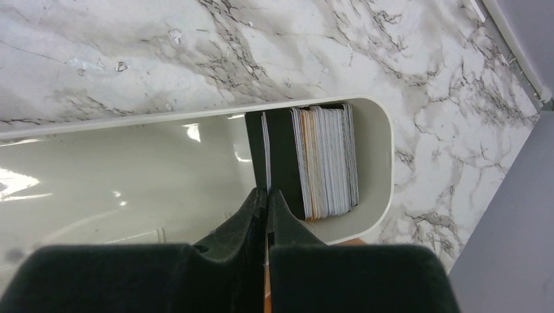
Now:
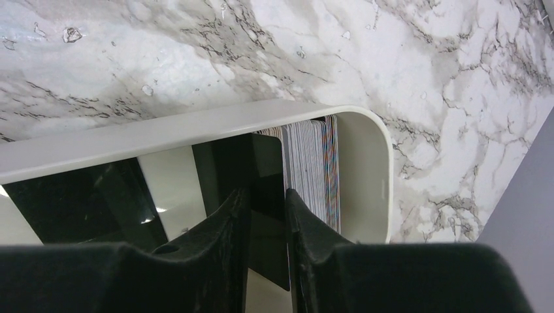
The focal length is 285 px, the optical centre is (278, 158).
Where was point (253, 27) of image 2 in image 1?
[250, 63]
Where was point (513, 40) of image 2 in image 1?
[479, 78]
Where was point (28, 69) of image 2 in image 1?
[90, 88]
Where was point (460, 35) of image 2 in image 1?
[427, 73]
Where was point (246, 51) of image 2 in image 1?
[244, 80]
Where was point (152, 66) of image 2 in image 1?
[174, 89]
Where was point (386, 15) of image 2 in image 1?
[360, 56]
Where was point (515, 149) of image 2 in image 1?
[491, 174]
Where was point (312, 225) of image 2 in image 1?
on the gripper
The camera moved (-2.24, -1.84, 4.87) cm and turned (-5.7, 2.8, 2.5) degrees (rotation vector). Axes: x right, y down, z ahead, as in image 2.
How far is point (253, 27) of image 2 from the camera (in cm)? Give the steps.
In image 1: (250, 63)
Lens distortion: small
With the camera's turn undone = (250, 63) rotated by (5.7, -2.8, -2.5) degrees = (230, 31)
Shift in x = 230 - 253 = -23 px
Pixels from centre = 230 - 278 = -48 px
Depth = (focal length * move right - pixels from centre * move ahead) / shift = (285 * (-2.24) - (-48) * 4.87) / (-23) = (-638.4 - (-233.76)) / (-23) = -404.64 / (-23) = 17.6 cm
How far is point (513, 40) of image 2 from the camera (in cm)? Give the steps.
In image 1: (479, 78)
Lens distortion: small
With the camera's turn undone = (479, 78) rotated by (5.7, -2.8, -2.5) degrees = (461, 41)
Shift in x = 461 - 513 = -52 px
Pixels from centre = 461 - 278 = 183 px
Depth = (focal length * move right - pixels from centre * move ahead) / shift = (285 * (-2.24) - 183 * 4.87) / (-52) = (-638.4 - 891.21) / (-52) = -1529.61 / (-52) = 29.4 cm
